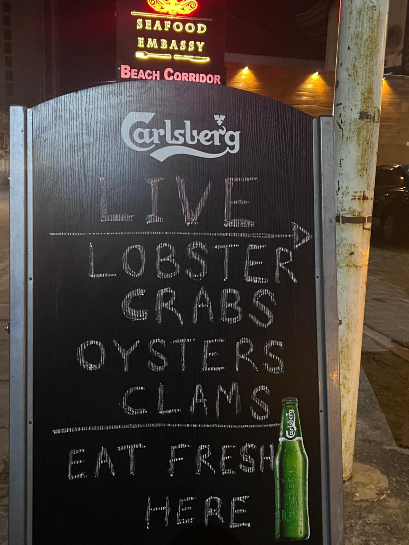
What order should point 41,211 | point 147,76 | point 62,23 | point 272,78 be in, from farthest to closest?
point 62,23 > point 272,78 > point 147,76 > point 41,211

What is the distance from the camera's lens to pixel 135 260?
1.86 metres

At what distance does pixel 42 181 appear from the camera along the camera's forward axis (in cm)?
179

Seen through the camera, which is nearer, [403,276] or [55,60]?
[403,276]

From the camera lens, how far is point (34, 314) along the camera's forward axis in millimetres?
1811

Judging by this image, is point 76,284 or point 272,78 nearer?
point 76,284

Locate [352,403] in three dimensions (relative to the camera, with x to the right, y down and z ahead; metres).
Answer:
(0.78, 0.69, 2.72)

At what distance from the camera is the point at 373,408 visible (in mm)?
3885

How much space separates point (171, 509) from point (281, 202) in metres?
1.20

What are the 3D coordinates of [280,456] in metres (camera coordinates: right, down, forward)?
(0.28, 0.68, 1.92)

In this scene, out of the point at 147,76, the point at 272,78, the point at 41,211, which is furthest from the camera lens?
the point at 272,78

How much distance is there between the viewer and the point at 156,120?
182 centimetres

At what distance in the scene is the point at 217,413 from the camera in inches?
75.9

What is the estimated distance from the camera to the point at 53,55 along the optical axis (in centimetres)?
4256

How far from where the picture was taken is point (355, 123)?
97.1 inches

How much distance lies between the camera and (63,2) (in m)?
41.1

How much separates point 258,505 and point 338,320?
2.73 ft

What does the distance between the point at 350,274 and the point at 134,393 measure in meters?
1.26

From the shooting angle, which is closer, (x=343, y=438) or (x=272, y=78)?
(x=343, y=438)

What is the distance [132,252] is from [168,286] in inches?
7.0

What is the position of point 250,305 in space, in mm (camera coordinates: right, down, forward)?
(168, 121, 1908)

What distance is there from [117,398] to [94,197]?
0.72 m

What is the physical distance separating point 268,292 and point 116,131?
2.58ft
